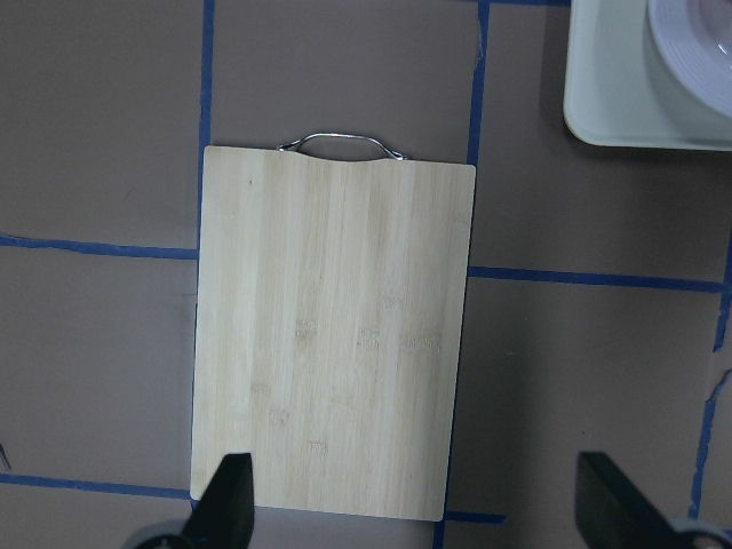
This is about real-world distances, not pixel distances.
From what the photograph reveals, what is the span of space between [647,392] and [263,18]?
0.485 m

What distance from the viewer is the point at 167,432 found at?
514mm

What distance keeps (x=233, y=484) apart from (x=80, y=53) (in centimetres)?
48.9

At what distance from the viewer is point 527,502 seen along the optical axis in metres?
0.506

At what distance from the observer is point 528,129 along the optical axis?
47.1 centimetres

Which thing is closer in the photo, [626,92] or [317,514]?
[626,92]

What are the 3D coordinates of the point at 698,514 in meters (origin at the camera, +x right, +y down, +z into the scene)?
(0.310, 0.224, 0.497)

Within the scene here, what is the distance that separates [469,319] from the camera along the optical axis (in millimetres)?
490

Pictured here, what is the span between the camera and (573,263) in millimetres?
480

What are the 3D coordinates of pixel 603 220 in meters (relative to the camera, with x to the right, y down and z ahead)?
(0.210, -0.051, 0.475)

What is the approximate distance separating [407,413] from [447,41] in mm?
337

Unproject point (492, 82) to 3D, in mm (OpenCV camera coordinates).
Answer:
(109, -171, 468)

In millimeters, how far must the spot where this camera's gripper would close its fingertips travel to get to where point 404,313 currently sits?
326

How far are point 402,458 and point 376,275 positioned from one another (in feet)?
0.573

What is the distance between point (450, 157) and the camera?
0.476 meters

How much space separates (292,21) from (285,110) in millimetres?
77

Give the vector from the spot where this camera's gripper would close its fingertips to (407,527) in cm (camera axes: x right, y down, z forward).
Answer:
(2.5, 18.6, 35.4)

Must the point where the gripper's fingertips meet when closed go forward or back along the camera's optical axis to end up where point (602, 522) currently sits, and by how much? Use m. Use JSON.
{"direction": "back", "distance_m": 0.031}

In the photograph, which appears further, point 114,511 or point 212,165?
point 114,511

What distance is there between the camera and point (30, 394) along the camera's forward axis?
0.516 meters

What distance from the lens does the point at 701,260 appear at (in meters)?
0.473

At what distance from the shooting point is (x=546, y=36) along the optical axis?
462 millimetres

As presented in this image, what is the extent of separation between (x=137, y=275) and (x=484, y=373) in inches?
13.30

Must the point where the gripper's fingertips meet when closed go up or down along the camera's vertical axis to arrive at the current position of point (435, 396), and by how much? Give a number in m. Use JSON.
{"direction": "down", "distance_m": 0.054}
